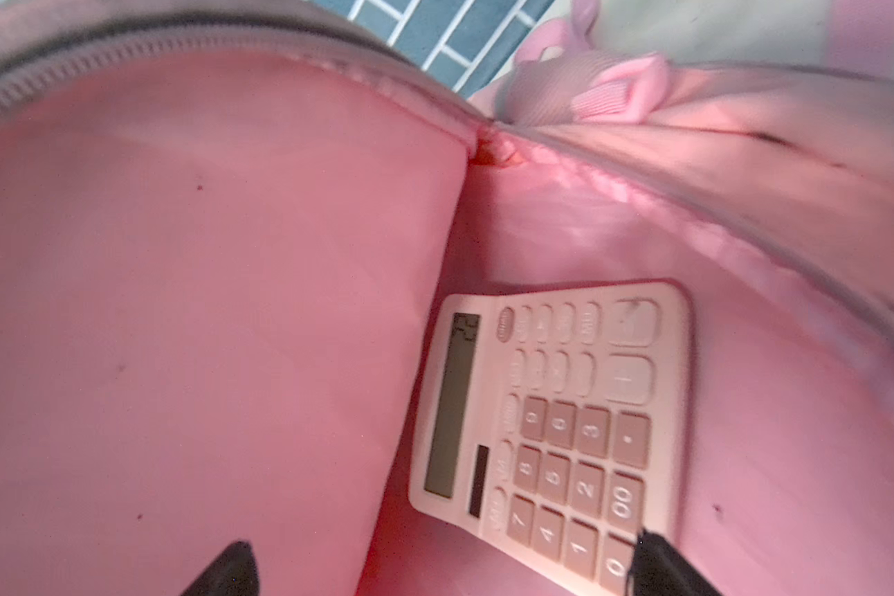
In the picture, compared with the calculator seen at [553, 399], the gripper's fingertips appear lower.
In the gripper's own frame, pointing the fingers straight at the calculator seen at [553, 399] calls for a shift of 5.1cm right and 4.2cm down.
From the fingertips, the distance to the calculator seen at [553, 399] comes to 11.9cm.
